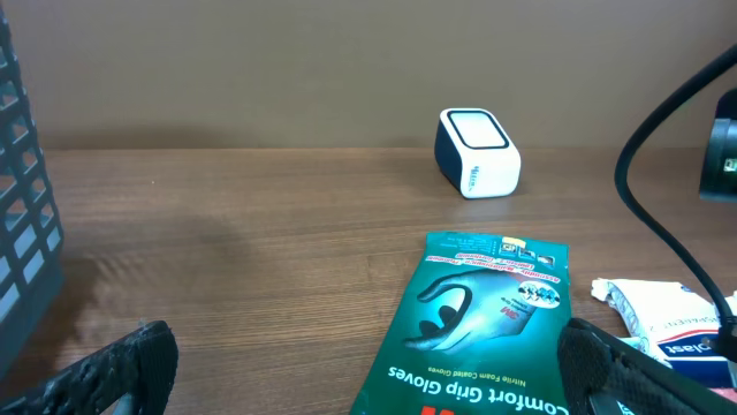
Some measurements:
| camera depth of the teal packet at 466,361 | 10.4 in |
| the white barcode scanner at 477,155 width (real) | 4.7 in |
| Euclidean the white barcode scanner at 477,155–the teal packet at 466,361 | 11.5 in |
